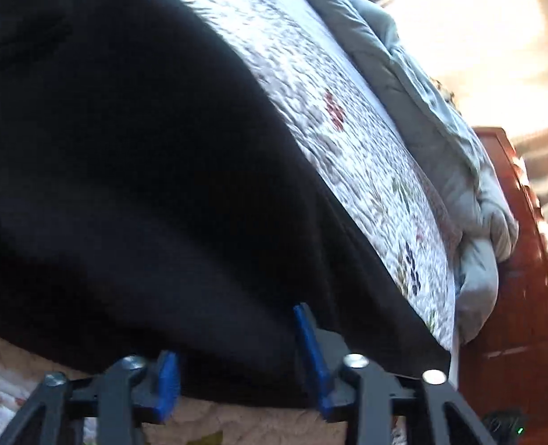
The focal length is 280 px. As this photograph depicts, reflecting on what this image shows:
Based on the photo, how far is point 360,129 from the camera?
0.450 metres

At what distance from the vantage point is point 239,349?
0.122 meters

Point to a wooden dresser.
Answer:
(512, 291)

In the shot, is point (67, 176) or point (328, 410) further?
point (67, 176)

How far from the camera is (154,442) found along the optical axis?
88 mm

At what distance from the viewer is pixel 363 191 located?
0.327 m

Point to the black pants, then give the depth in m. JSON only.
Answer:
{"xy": [102, 168], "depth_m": 0.102}

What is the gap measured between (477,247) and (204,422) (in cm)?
95.3

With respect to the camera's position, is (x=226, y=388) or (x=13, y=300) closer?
(x=13, y=300)

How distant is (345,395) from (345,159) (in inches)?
11.36

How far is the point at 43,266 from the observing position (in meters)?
0.073

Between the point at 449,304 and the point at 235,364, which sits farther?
the point at 449,304

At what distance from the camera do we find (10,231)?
0.211 ft

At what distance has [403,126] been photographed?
0.737m

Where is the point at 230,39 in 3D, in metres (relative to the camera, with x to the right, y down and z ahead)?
(-0.036, -0.178, 0.220)

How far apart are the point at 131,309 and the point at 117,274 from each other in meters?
0.015

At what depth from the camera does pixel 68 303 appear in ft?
0.261

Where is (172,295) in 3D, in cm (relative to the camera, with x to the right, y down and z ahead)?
(-4.3, 3.1, 10.7)

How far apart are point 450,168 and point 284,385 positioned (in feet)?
2.673

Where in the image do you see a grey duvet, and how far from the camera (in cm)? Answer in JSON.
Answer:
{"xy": [445, 149], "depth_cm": 69.5}
